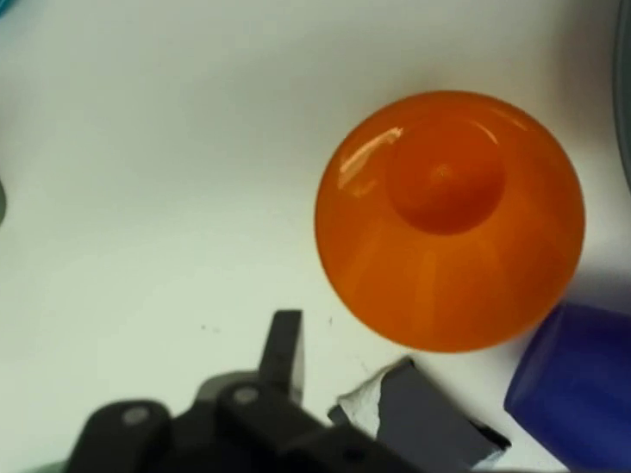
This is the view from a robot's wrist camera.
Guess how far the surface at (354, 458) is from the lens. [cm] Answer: About 9.0cm.
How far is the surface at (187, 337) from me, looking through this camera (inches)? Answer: About 12.1in.
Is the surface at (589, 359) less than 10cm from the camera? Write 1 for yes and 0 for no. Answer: 0
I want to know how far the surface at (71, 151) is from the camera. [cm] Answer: About 28.6cm.
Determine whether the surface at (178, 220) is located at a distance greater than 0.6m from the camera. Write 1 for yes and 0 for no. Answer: 0
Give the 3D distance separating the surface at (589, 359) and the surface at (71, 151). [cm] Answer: About 23.1cm.
